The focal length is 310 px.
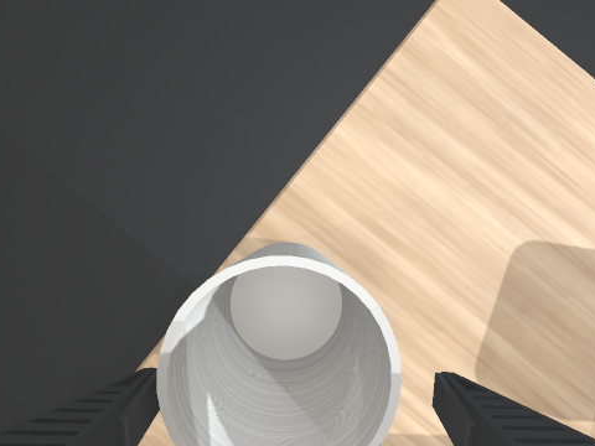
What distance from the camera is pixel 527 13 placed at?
1138mm

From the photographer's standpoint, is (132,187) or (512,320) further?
(132,187)

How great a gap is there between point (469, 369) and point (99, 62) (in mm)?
1383

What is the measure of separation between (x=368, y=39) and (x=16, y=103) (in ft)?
4.125

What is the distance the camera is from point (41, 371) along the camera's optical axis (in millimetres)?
1087

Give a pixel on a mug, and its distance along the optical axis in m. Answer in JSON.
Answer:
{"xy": [279, 357], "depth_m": 0.183}

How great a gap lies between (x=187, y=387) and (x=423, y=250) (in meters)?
0.147

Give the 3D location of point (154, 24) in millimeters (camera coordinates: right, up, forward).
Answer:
(-503, 703, 1118)

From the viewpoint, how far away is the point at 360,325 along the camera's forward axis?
0.442 feet

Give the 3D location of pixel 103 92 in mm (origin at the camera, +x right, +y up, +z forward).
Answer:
(-676, 457, 1111)

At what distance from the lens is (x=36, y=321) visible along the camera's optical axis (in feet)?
3.579

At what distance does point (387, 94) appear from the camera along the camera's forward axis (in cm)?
19.1

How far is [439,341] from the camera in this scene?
7.42 inches

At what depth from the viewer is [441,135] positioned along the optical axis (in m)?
0.191

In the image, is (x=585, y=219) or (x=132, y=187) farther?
(x=132, y=187)

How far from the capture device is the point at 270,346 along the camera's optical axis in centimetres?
18.3

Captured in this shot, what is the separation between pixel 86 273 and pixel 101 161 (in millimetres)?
390
